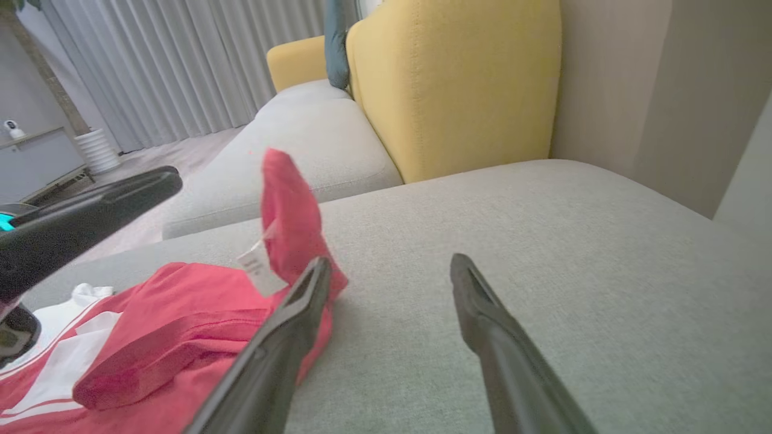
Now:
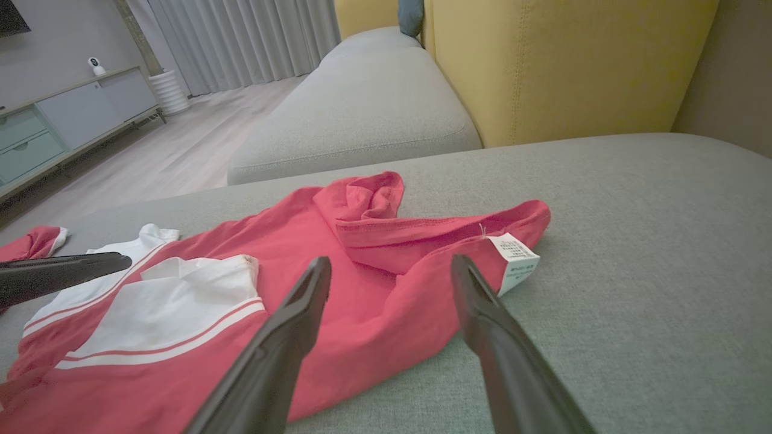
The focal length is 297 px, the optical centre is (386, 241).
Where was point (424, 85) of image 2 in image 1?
[350, 133]
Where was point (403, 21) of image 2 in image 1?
[332, 75]
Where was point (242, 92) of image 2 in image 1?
[177, 146]
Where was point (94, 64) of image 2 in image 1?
[11, 127]
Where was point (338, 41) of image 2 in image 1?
[273, 94]
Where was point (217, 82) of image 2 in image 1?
[150, 138]
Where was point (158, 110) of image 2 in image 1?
[85, 169]
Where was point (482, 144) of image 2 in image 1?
[403, 181]
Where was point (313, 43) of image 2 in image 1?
[249, 96]
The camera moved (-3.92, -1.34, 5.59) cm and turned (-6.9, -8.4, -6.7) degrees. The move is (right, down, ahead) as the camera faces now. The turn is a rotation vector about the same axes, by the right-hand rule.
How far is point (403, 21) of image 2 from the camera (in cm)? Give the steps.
In image 1: (332, 75)
Lens distortion: small
Corrected for the turn = (332, 75) rotated by (6.9, 8.4, 6.7) degrees = (397, 24)
Shift in x = 397 − 403 = -6 px, too small to triangulate
Estimated depth ≈ 160.2 cm
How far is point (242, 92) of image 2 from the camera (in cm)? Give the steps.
In image 1: (177, 146)
Lens distortion: small
Corrected for the turn = (177, 146) rotated by (6.9, 8.4, 6.7) degrees = (242, 94)
Shift in y = 94 − 92 = 2 px, too small to triangulate
Estimated depth ≈ 320.5 cm
